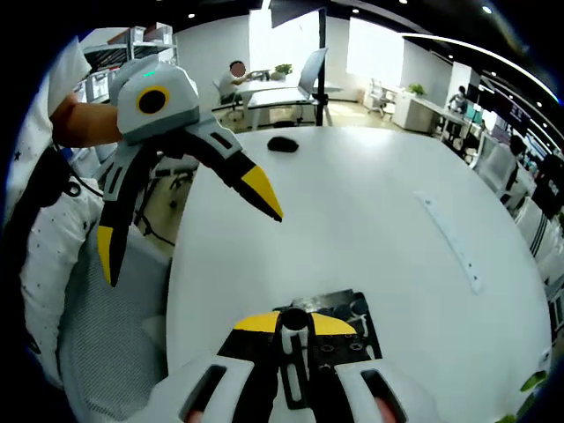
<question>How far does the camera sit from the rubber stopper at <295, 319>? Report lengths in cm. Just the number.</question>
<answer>10.7</answer>
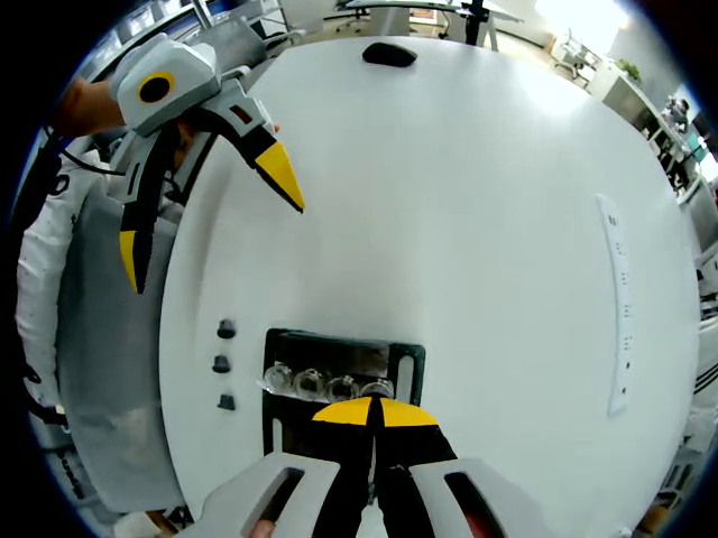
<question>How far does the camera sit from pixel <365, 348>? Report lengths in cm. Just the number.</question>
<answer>14.9</answer>
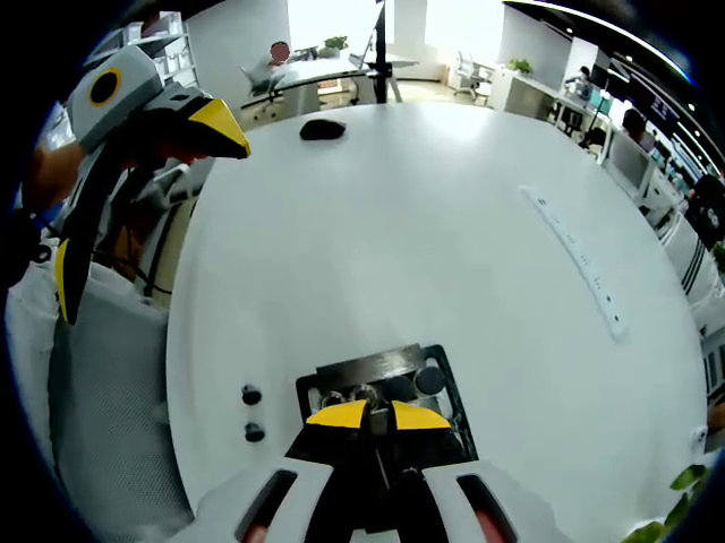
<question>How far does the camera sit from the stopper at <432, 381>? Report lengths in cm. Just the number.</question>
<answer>14.0</answer>
